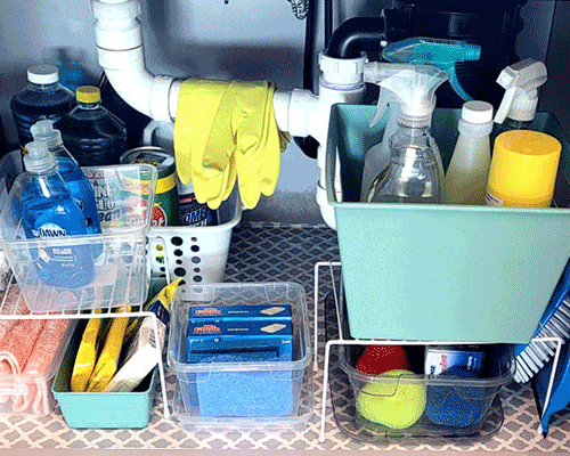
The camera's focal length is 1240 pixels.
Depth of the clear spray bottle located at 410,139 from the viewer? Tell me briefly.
Around 1.56 m.
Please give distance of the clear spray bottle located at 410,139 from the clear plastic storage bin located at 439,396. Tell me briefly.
Estimated: 0.37 m.
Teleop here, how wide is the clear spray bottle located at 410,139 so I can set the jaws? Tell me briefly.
0.08 m
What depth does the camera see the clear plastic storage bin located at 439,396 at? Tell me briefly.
Close to 1.70 m.
